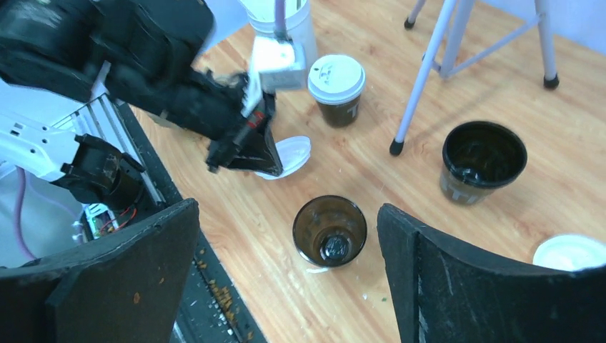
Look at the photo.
1. The cup at pixel (484,156) within 31 in of the fingers' ends?
yep
2. Along the gripper's pointing direction, would the white lid at pixel (337,74) lie beyond a 6.5 in advance?
yep
3. Lateral offset direction of the white lid at pixel (337,74) relative to the TCP: left or right?
right
